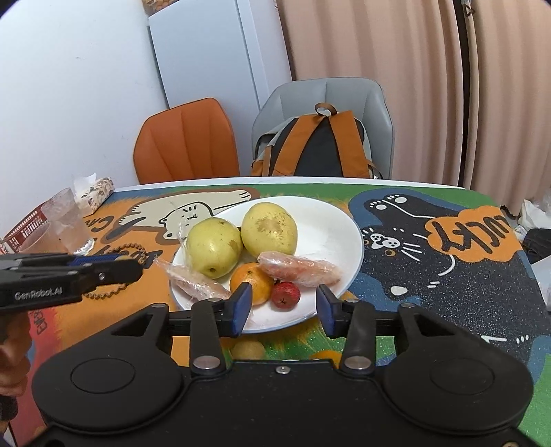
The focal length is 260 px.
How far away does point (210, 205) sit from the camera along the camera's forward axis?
0.448 m

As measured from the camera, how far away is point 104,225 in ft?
1.576

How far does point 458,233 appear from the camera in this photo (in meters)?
0.277

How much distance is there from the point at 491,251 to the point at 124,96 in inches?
51.37

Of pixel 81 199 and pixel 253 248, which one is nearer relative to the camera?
pixel 253 248

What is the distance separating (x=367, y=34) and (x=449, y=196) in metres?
1.180

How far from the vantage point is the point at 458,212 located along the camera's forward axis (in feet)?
1.024

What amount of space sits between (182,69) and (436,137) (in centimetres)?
138.4

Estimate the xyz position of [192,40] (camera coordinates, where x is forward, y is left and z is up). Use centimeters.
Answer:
(86.6, 40.1, 83.1)

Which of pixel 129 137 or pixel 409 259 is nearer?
pixel 409 259

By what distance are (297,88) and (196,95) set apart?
1.726 feet

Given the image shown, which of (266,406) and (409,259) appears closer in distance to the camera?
(266,406)

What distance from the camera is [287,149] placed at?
0.701 meters

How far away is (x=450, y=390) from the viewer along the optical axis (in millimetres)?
39

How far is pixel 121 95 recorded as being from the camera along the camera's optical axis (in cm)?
85.5

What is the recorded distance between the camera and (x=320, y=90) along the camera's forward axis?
0.767 metres

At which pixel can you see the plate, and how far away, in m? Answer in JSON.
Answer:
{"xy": [347, 237], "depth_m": 0.264}

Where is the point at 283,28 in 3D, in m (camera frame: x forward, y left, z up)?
(1.116, -0.004, 1.102)
